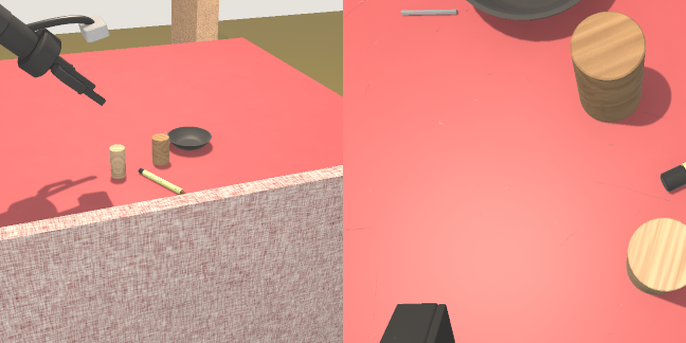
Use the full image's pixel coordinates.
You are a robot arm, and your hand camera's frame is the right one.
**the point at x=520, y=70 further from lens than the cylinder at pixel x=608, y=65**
yes

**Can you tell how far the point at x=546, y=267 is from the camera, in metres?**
about 0.286 m

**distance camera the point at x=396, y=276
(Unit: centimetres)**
about 30.2 cm

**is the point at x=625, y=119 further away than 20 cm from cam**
yes

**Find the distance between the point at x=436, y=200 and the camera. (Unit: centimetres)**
about 30.9 cm

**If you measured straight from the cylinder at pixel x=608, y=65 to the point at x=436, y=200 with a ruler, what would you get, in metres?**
about 0.129 m

